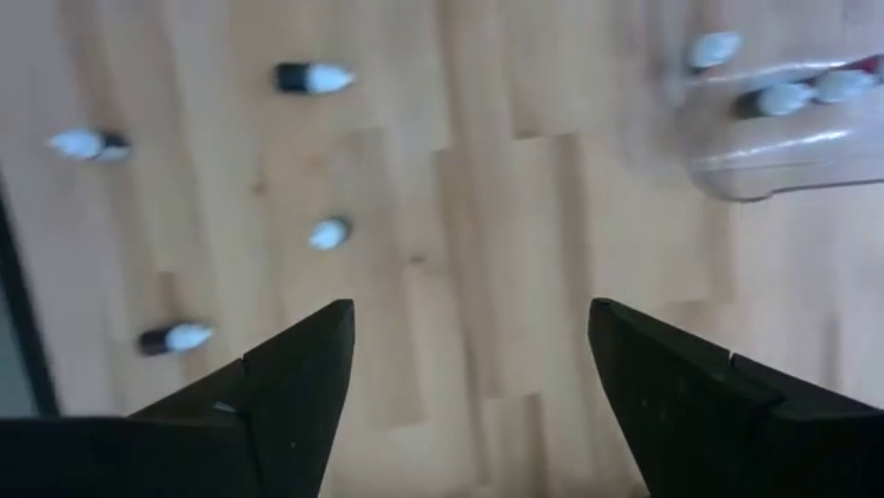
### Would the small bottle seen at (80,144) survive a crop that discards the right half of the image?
yes

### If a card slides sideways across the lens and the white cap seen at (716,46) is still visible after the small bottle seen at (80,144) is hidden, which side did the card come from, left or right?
left

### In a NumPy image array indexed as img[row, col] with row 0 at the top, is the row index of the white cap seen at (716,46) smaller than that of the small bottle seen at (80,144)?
yes

